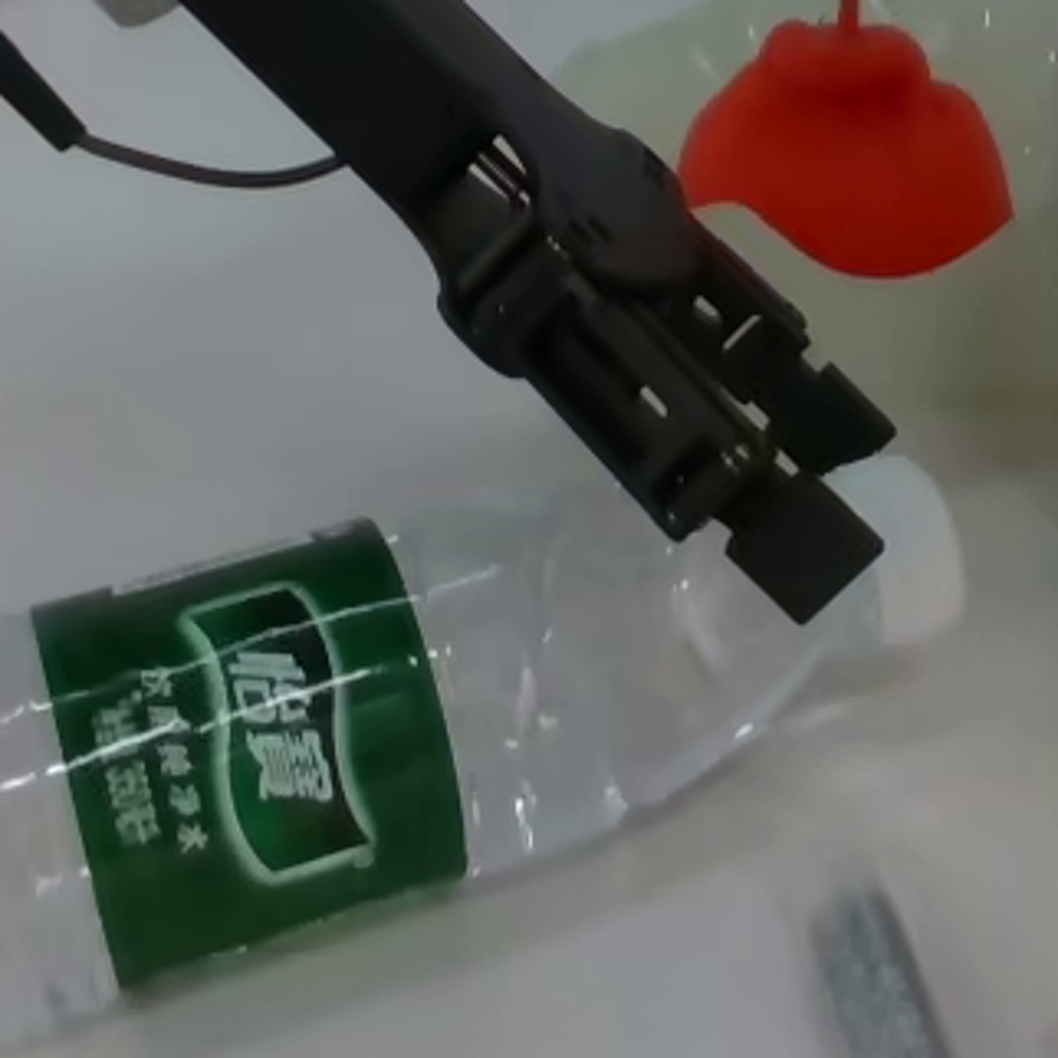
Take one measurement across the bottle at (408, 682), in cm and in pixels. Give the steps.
True size ≈ 5.7 cm
Edges: (366, 523), (461, 882)
Size in pixels = √((461 − 366)² + (882 − 523)²) = 371 px
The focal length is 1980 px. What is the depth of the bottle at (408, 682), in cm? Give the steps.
Depth = focal length × true size / size in pixels = 1980 × 5.7 / 371 = 30.4 cm
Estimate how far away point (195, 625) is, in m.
0.291
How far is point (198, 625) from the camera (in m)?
0.291
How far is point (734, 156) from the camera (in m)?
0.493
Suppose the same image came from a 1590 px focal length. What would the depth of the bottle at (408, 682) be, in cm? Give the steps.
Depth = focal length × true size / size in pixels = 1590 × 5.7 / 371 = 24.4 cm
